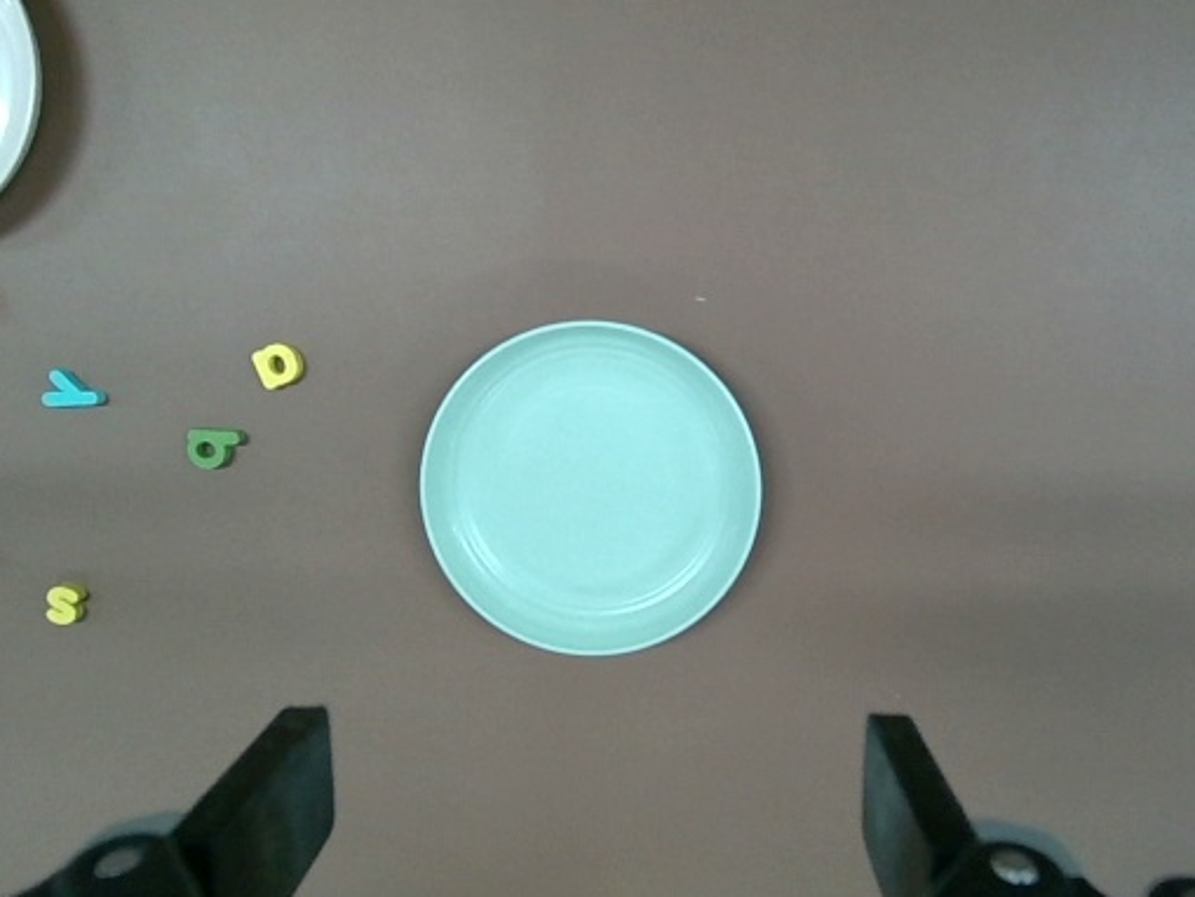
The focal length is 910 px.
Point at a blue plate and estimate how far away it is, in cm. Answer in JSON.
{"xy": [590, 468], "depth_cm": 54.6}
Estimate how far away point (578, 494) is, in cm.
54.9
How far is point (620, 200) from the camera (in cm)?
53.2
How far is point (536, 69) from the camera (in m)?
0.525
